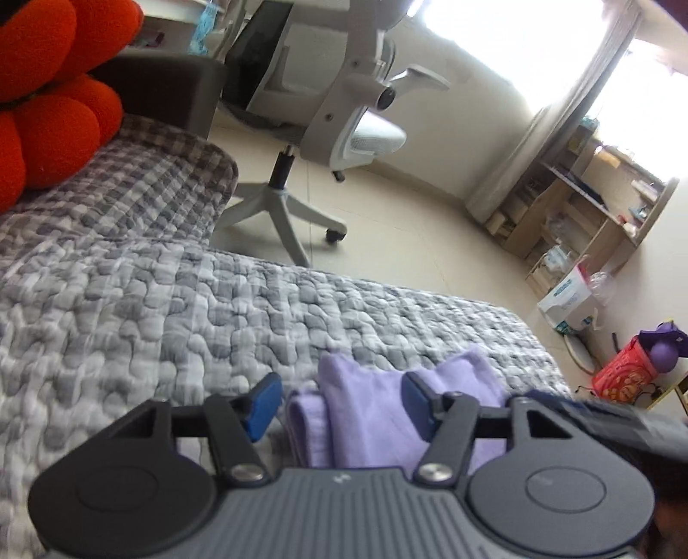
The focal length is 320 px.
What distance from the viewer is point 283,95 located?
0.538m

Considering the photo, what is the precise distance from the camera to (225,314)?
218mm

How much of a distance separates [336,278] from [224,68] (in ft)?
1.558

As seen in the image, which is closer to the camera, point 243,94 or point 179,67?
point 179,67

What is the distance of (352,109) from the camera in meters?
0.531

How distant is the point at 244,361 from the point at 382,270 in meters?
1.013

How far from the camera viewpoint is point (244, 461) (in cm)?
6.2

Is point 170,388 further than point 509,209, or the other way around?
point 509,209

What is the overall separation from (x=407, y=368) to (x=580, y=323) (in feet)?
5.789

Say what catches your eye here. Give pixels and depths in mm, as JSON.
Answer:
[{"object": "lilac garment", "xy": [377, 412], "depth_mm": 187}, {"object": "grey quilted bed", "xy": [171, 309], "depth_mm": 193}]

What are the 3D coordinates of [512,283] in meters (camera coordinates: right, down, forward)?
(1.009, -0.117, 1.707)

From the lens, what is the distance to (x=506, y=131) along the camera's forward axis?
5.998ft

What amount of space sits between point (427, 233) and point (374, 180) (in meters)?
0.538

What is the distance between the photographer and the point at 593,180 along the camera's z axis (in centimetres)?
169.7

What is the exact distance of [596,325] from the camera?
1415 millimetres

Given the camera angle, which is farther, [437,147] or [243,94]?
[437,147]

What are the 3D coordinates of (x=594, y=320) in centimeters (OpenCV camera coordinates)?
(142.0, 9.6, 139.0)

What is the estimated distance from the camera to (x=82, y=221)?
0.234 meters
